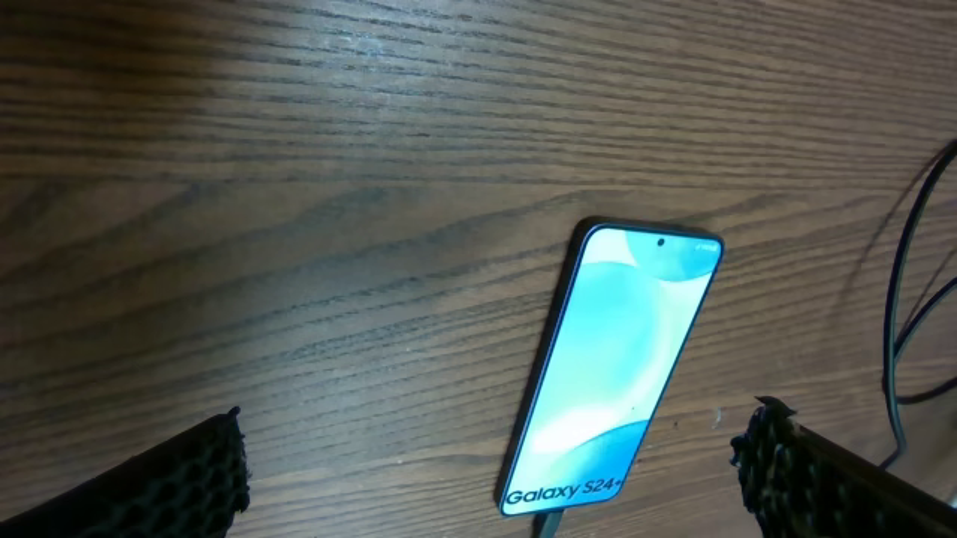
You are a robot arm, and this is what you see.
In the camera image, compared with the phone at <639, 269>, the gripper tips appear lower.
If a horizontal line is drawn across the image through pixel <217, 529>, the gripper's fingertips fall above it.
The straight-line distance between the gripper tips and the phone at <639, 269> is 13.2 centimetres.
